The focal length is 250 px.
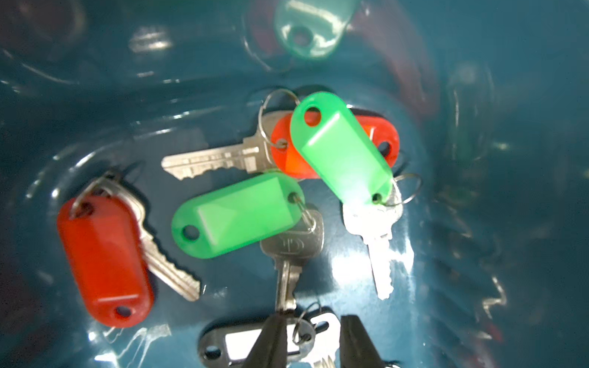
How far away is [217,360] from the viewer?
0.349ft

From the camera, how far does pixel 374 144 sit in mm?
91

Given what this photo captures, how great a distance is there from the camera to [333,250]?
0.103 m

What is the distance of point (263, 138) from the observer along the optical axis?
8.9cm

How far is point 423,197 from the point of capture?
10.1 cm

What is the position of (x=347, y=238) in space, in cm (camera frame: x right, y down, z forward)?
(2.2, 2.2, 10.3)

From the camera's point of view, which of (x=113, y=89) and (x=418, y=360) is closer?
(x=113, y=89)

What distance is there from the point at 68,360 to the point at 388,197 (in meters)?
0.129

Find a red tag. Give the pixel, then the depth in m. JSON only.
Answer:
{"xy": [105, 262], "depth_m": 0.091}

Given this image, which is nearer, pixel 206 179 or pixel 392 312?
pixel 206 179

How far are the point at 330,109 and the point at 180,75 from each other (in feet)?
0.159

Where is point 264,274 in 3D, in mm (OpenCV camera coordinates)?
(-12, 34, 102)

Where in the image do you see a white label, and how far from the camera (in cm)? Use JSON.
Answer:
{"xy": [227, 345], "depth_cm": 10.5}

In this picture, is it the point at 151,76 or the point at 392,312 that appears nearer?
the point at 151,76

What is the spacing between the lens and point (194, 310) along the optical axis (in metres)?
0.102

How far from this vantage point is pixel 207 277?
10.0 cm

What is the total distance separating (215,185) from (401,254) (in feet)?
0.270

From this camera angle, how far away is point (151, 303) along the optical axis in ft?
0.322

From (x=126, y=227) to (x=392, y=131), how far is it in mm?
99
